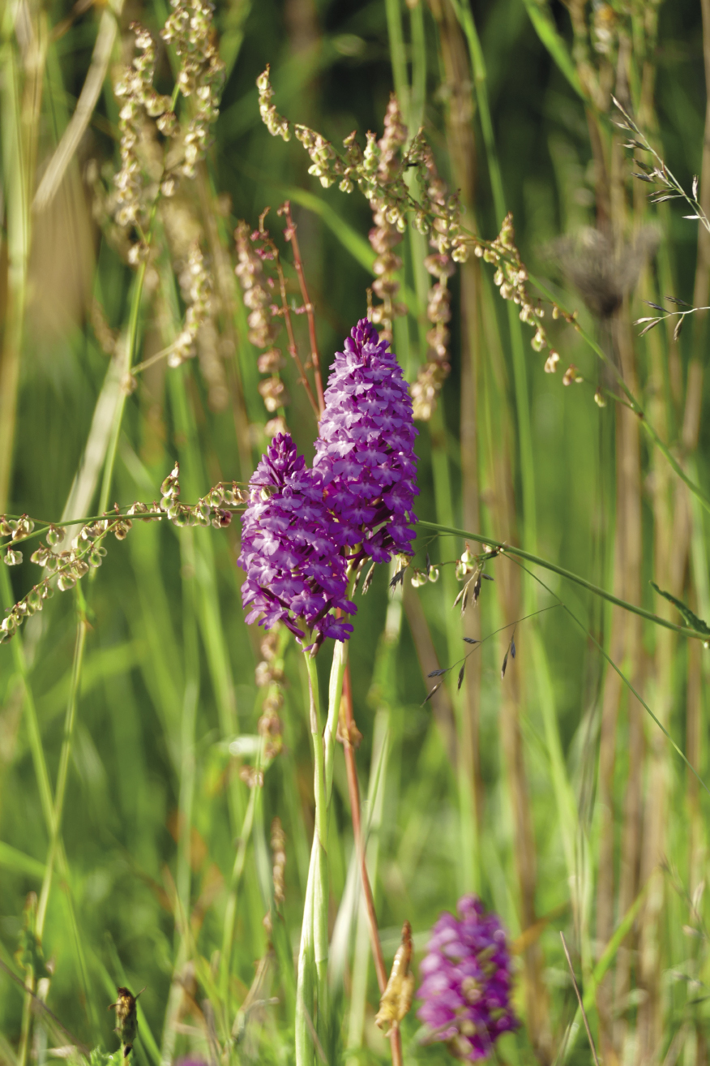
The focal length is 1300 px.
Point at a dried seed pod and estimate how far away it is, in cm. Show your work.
Pixel: (397, 986)
Opposite edges: (387, 1035), (408, 923)
Span in pixels = sqrt((408 - 387)^2 + (1035 - 923)^2) = 114 px
Actual span ≈ 3.4 cm
Depth = focal length * actual span / span in pixels = 1300 * 3.4 / 114 = 38.8 cm
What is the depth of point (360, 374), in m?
0.350
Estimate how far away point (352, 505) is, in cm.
34.6
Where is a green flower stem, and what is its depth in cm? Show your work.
Pixel: (320, 840)
Opposite edges: (308, 651), (320, 1029)
Span in pixels = sqrt((320 - 308)^2 + (1029 - 651)^2) = 378 px
Actual span ≈ 10.4 cm
Depth = focal length * actual span / span in pixels = 1300 * 10.4 / 378 = 35.8 cm
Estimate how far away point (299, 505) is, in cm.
33.7
